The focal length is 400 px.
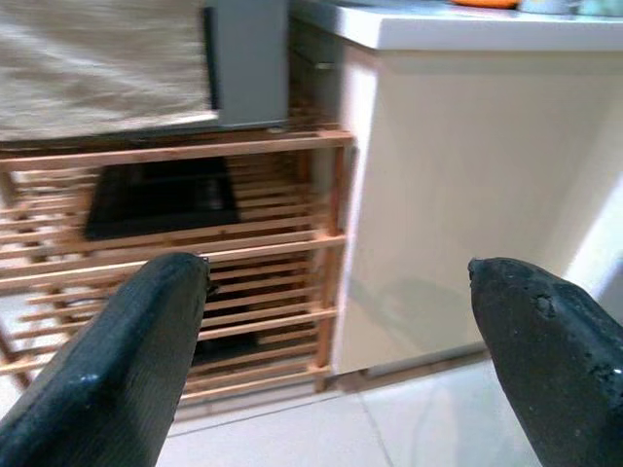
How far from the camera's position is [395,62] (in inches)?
19.89

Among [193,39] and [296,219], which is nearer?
[193,39]

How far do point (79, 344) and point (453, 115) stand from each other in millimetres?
593

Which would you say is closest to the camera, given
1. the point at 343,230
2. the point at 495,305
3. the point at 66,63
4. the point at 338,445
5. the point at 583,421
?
the point at 583,421

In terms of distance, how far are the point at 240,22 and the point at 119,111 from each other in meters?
0.182

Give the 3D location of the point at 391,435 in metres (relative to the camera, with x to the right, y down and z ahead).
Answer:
(0.178, 0.455, 0.853)

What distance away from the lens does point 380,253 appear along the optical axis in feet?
2.284

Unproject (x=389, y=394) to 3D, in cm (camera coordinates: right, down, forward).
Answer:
(18.9, 39.8, 92.9)

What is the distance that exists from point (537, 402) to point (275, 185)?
79.8 cm

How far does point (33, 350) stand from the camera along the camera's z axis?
2.357 ft

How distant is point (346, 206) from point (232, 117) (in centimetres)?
23.8

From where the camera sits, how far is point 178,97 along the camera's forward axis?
0.493m

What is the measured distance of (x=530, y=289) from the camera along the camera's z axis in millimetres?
76

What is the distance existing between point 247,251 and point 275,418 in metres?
0.444

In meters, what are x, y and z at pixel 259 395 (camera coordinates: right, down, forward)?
(-0.119, 0.397, 0.922)

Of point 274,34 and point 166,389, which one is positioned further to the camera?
point 274,34

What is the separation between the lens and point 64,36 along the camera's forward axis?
427 millimetres

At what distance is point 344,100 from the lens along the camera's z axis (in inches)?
24.26

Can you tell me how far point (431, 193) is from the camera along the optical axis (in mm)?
645

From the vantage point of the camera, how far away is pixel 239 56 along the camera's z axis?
19.45 inches

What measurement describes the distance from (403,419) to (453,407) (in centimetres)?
12.4

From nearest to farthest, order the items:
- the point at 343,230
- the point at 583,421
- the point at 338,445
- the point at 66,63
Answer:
the point at 583,421, the point at 66,63, the point at 343,230, the point at 338,445

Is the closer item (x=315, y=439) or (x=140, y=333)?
(x=140, y=333)
